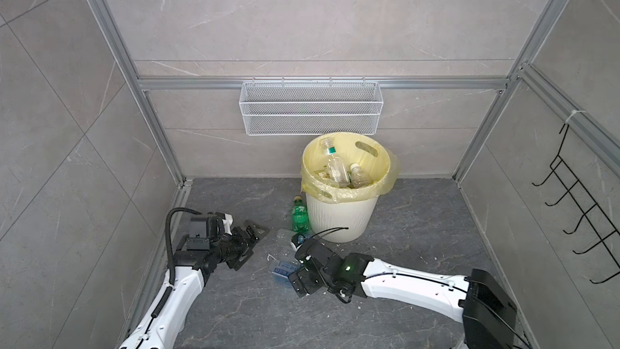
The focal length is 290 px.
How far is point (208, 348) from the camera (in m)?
0.816
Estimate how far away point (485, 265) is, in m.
0.980
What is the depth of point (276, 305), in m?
0.892
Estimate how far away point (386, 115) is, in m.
1.055
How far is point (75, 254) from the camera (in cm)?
71.7
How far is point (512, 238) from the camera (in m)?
0.978
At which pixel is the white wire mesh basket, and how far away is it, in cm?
(258, 110), 90.8 cm
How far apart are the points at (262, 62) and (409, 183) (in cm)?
73.8
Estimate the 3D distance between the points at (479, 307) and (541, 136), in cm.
70.3
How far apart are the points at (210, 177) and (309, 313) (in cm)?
70.7
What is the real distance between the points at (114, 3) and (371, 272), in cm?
94.4
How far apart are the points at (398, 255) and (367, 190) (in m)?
0.338
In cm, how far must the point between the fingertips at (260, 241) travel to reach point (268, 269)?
13.3
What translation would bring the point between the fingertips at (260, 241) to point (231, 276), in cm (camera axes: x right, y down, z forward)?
-11.4, 13.0, 12.1
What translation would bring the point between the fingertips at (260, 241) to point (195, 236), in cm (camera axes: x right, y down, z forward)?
-11.2, -3.4, -19.0
